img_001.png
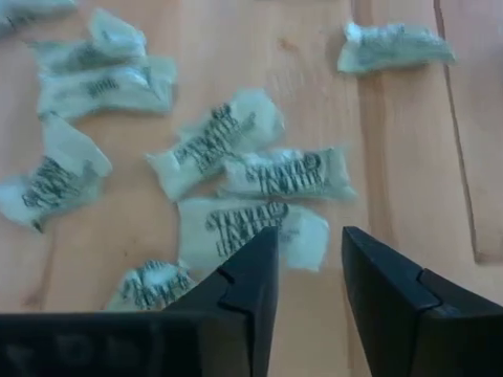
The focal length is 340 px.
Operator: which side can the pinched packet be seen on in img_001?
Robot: Right.
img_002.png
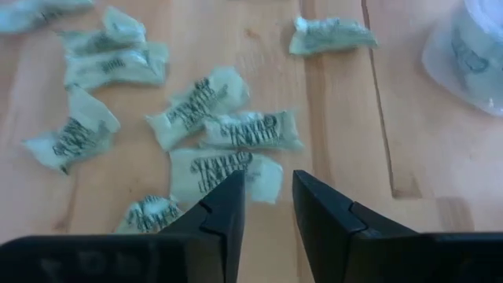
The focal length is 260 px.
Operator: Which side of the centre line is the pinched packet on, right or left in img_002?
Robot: Right.
